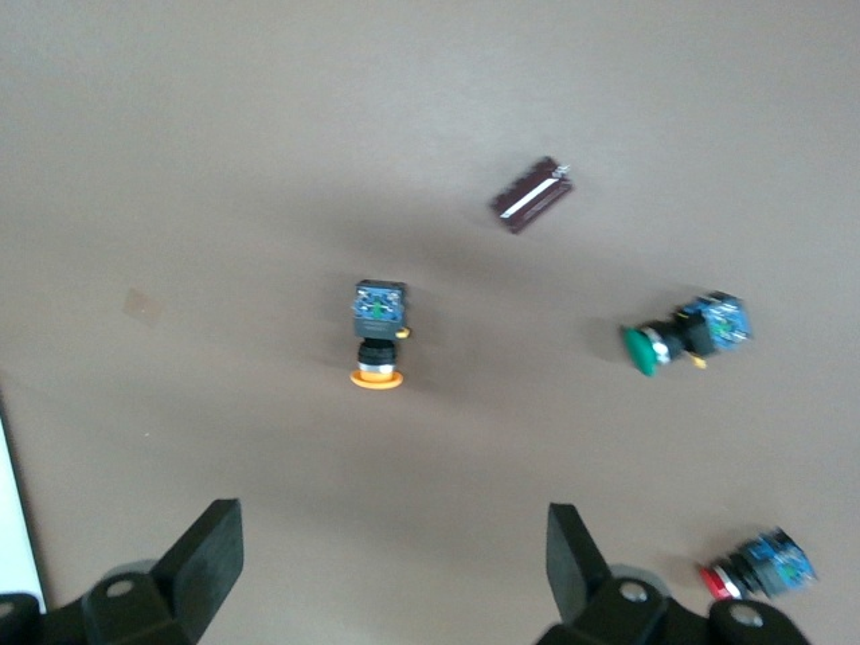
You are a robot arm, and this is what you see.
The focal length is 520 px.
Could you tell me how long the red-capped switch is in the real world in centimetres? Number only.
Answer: 7.7
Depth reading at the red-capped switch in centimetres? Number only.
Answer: 42.6
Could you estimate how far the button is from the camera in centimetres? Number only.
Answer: 39.1
